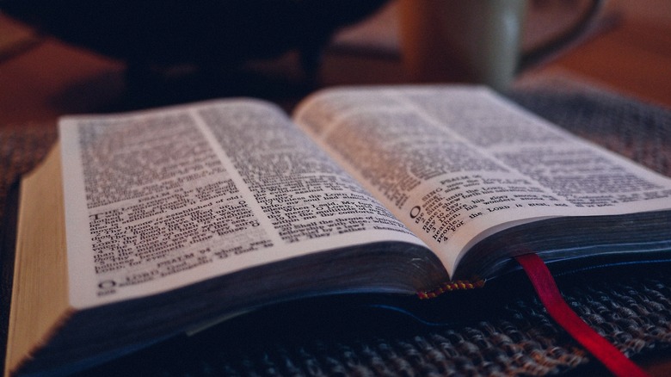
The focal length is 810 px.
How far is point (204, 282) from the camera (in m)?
0.266
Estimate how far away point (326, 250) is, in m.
0.277
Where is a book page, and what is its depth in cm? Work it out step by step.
Pixel: (202, 198)
Opposite edges: (65, 203), (388, 211)
Size in the image = √((388 - 65)² + (211 - 203)²) = 323 px
Real size ≈ 12.5 cm
Depth = focal length × real size / size in the image = 810 × 12.5 / 323 = 31.3 cm
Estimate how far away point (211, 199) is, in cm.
31.2
